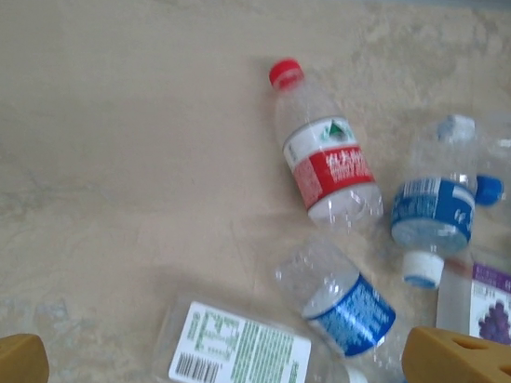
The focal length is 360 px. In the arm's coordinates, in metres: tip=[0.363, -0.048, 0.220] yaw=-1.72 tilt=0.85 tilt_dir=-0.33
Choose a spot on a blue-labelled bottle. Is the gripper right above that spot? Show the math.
Blue-labelled bottle: at (436, 200)
Where the gripper would land: (170, 353)
Offset right in the picture ≈ 0.216 m
Offset up in the picture ≈ 0.122 m
Picture right, in the arm's axes = (cos(yaw), sin(yaw)) = (cos(-1.72), sin(-1.72)) = (-0.149, -0.989)
Picture up, in the arm's axes = (-sin(yaw), cos(yaw)) = (0.989, -0.149)
Move = offset right × picture right + offset up × picture up = 0.216 × (-0.149, -0.989) + 0.122 × (0.989, -0.149) = (0.088, -0.232) m
Target = tip + move = (0.363, -0.048) + (0.088, -0.232) = (0.451, -0.280) m
Distance to move = √(0.088² + (-0.232)²) = 0.248 m
Lined up (within 0.02 m)? 0.248 ≥ 0.02, so no
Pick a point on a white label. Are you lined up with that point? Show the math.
White label: at (233, 356)
Where the gripper would land: (170, 353)
Offset right in the picture ≈ 0.043 m
Offset up in the picture ≈ -0.003 m
Picture right, in the arm's axes = (cos(yaw), sin(yaw)) = (cos(-1.72), sin(-1.72)) = (-0.149, -0.989)
Picture up, in the arm's axes = (-sin(yaw), cos(yaw)) = (0.989, -0.149)
Move = offset right × picture right + offset up × picture up = 0.043 × (-0.149, -0.989) + (-0.003) × (0.989, -0.149) = (-0.009, -0.042) m
Target = tip + move = (0.363, -0.048) + (-0.009, -0.042) = (0.354, -0.090) m
Distance to move = √((-0.009)² + (-0.042)²) = 0.043 m
Lined up (within 0.02 m)? 0.043 ≥ 0.02, so no
